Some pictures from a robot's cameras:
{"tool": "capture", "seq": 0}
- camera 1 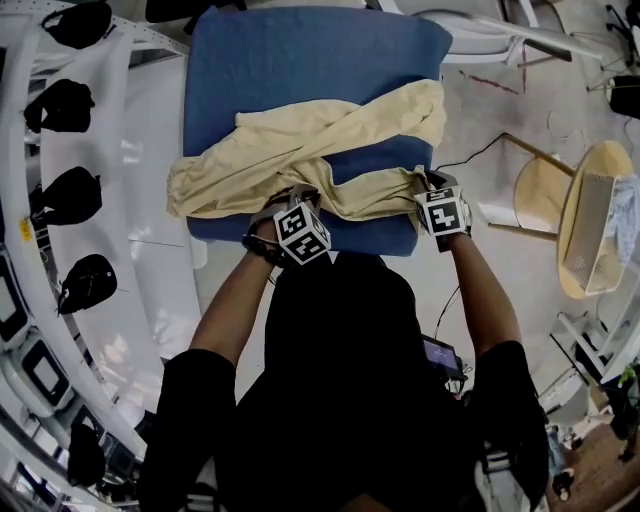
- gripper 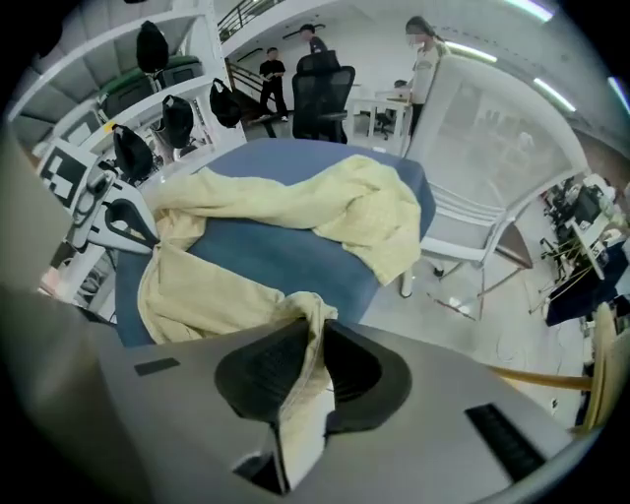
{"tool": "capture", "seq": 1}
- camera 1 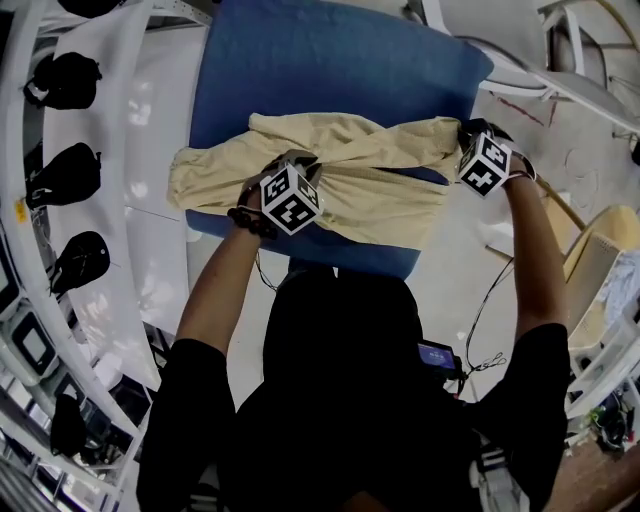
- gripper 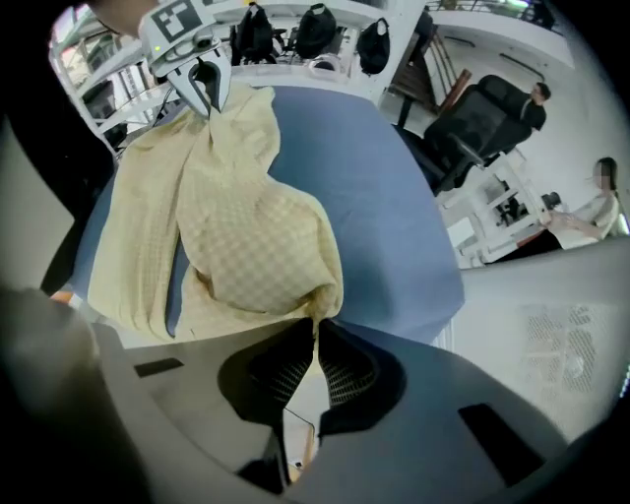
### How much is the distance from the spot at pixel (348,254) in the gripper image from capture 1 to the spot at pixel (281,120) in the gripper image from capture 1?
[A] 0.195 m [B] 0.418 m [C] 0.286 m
C

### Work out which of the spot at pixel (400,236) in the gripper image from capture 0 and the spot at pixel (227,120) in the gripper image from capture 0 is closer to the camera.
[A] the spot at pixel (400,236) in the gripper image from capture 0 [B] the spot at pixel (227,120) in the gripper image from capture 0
A

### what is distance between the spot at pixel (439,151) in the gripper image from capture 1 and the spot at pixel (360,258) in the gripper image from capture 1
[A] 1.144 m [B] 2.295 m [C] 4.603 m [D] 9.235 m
A

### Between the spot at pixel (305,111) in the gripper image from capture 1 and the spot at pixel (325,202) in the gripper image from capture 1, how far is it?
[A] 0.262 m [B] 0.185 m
A

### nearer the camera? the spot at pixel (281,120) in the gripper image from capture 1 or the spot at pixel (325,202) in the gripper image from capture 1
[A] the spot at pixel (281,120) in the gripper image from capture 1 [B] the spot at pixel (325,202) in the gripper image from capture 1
B

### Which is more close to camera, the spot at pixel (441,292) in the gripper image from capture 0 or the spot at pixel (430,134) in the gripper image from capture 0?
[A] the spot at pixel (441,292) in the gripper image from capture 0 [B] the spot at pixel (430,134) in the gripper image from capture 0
B

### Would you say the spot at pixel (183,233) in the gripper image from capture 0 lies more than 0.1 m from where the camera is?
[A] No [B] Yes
B

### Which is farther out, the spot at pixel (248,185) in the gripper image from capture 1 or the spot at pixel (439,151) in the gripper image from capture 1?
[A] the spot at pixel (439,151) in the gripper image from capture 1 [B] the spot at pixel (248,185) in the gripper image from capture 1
A

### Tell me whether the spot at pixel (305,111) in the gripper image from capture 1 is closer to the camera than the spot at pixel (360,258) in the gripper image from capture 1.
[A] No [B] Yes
A

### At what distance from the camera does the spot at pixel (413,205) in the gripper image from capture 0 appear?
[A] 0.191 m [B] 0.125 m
A

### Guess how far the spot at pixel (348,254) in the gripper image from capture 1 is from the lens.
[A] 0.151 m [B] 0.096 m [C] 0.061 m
A

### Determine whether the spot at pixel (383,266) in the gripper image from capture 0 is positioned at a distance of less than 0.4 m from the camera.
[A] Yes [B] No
A

